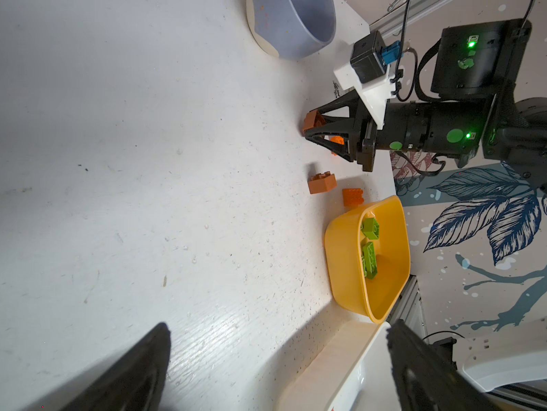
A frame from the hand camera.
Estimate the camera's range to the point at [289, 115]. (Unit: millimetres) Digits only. 339
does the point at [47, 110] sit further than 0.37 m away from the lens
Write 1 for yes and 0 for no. 0
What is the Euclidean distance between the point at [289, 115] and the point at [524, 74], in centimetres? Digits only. 58.7
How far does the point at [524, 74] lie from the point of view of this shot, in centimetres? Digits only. 50.1
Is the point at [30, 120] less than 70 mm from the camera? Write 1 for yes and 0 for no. 0
